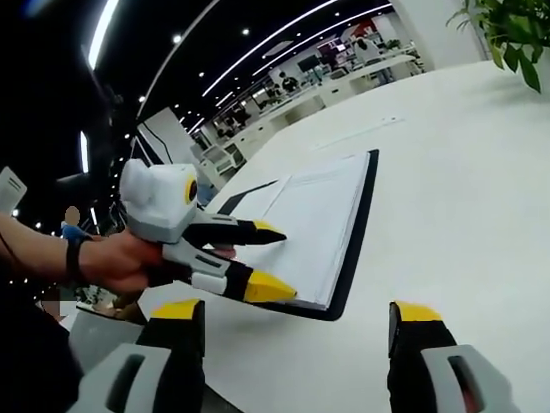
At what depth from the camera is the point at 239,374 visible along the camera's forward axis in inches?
6.67

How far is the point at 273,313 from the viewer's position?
217 millimetres

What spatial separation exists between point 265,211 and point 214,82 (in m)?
5.822

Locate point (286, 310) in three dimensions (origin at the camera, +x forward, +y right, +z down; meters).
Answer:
(0.209, 0.011, 0.112)

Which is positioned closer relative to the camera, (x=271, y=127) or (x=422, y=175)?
(x=422, y=175)

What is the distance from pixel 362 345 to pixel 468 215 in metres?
0.165

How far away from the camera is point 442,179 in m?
0.206

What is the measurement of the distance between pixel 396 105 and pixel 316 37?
637.5 centimetres

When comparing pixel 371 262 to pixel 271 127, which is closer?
pixel 371 262

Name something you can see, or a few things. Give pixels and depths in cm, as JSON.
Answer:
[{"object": "folder", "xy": [350, 240], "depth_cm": 23.4}]

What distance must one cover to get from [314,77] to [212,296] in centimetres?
587.2

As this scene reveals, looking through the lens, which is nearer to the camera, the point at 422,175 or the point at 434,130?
the point at 422,175

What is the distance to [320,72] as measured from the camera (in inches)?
183.17

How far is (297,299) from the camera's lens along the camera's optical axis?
0.199 m

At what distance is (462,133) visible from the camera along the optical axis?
0.773 feet

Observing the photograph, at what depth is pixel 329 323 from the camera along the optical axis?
0.552 ft

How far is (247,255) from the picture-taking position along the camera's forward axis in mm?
328

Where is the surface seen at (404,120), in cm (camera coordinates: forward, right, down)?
(39.7, 29.6, -20.5)
